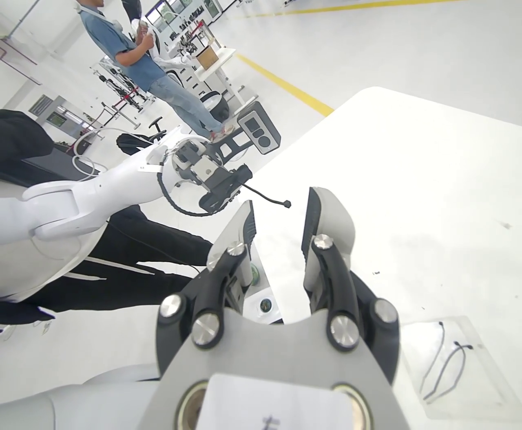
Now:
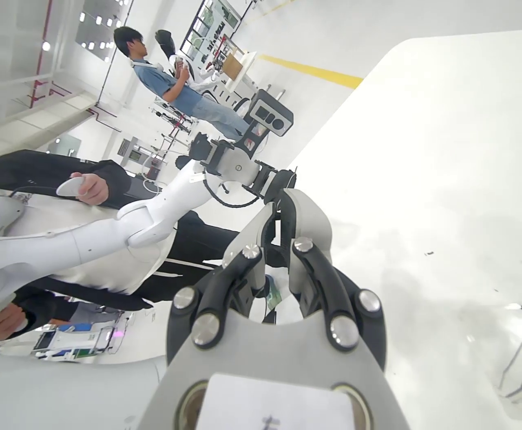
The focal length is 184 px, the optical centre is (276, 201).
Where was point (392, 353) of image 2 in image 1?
hidden
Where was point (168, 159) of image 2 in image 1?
[105, 133]
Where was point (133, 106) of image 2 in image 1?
[68, 59]
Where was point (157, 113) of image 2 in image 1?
[101, 77]
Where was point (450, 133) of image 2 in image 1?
[399, 174]
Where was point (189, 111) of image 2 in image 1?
[146, 85]
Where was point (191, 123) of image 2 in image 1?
[145, 100]
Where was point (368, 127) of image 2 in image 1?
[336, 153]
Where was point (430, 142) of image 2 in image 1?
[383, 178]
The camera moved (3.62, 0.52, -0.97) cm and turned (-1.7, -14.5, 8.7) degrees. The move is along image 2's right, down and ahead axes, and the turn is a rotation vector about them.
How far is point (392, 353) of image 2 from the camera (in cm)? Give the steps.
Same point in image 1: hidden, so can't triangulate
Estimated depth ~ 27.9 cm
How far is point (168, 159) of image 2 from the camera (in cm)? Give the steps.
Same point in image 1: (105, 133)
Lens distortion: small
Without the rotation = (105, 133) rotated by (1.7, 14.5, -8.7) degrees = (169, 158)
Disparity in x = 169 - 168 = 1 px, too small to triangulate
Estimated depth ~ 553.2 cm
